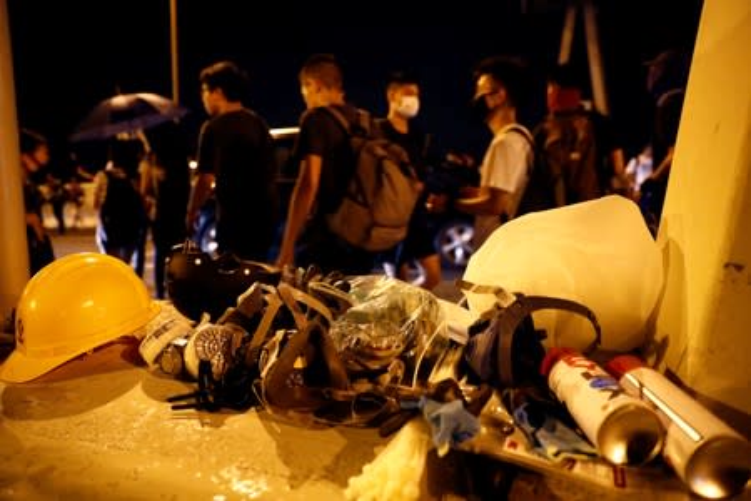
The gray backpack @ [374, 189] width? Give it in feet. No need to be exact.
1
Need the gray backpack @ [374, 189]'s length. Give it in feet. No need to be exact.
2
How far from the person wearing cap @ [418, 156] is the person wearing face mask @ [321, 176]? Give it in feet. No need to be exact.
2
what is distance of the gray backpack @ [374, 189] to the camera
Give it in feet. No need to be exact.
10
